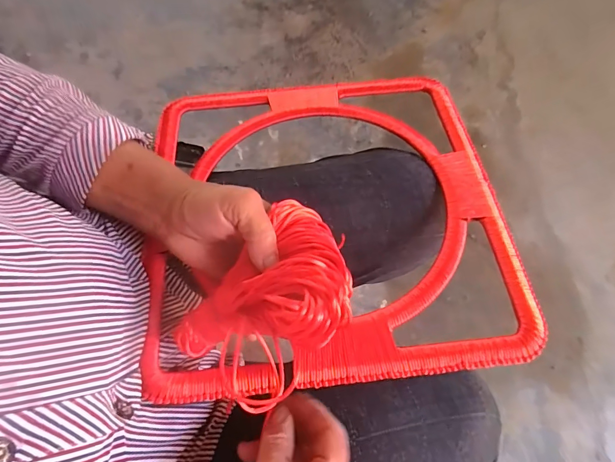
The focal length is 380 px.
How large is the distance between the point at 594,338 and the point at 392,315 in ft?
2.213

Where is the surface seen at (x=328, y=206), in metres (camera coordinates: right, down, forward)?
(0.020, -0.023, 0.360)

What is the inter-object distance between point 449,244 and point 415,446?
182 mm

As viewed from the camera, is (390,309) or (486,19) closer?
(390,309)

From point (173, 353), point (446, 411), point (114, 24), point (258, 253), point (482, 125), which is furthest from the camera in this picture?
point (114, 24)

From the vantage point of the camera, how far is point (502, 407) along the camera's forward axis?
0.698 m

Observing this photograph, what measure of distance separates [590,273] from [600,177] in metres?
0.218

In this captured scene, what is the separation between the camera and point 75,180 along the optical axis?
0.971ft

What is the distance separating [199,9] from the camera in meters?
0.946

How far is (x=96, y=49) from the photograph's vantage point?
94.2cm

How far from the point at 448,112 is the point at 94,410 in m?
0.421

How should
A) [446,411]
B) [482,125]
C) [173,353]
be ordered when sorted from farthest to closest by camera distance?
[482,125]
[446,411]
[173,353]

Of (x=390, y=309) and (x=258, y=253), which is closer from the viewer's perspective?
(x=258, y=253)

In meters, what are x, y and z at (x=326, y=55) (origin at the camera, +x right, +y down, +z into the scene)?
(0.046, -0.427, 0.921)

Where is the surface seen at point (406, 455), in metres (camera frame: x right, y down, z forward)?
(0.087, 0.198, 0.333)

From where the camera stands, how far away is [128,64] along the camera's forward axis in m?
0.948

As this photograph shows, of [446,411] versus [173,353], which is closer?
[173,353]

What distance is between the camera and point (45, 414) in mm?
205

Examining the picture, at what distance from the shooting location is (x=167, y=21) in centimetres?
95.1

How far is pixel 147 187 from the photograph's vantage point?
0.961ft

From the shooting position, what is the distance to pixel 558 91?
877 millimetres

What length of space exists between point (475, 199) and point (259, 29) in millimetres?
795

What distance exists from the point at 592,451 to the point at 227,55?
1.102m
